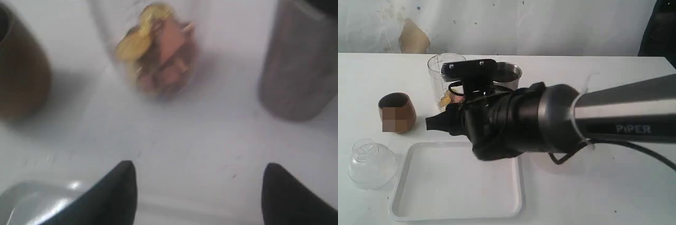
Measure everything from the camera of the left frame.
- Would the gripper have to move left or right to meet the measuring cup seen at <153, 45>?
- Left.
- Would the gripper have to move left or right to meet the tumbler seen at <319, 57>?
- Right.
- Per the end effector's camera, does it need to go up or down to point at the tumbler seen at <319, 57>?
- Up.
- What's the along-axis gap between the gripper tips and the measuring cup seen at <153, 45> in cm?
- 13.2 cm.
